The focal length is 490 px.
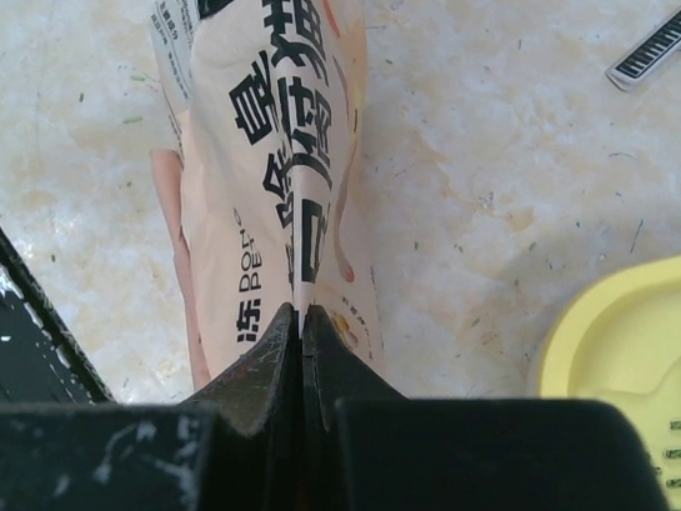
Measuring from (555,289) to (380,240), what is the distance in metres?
0.12

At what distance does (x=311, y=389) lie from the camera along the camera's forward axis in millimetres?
86

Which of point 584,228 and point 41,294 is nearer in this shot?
point 41,294

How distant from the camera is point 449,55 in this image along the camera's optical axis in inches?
13.48

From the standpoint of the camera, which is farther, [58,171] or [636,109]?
[636,109]

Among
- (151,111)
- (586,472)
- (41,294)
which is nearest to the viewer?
(586,472)

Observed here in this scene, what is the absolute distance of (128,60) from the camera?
332mm

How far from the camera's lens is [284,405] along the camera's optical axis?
2.99 inches

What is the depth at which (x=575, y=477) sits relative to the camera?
3.2 cm

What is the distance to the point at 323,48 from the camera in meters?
0.15

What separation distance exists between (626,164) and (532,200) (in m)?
0.07

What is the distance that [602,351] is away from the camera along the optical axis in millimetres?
221

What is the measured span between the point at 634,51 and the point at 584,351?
0.23 meters

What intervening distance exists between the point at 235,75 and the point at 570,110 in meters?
0.27

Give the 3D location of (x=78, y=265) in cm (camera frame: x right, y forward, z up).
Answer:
(-17.1, 30.9, -0.7)

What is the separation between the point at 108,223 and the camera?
0.31m

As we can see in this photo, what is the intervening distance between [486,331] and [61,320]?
0.889ft

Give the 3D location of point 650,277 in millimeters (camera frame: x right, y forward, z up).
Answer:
(147, 238, -11)

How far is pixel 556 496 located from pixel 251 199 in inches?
5.52

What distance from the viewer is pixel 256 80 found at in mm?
146

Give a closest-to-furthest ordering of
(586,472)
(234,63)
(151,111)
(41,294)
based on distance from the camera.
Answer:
(586,472), (234,63), (41,294), (151,111)

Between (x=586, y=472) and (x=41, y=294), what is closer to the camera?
(x=586, y=472)

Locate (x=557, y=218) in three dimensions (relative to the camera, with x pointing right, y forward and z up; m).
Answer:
(0.143, 0.328, 0.025)
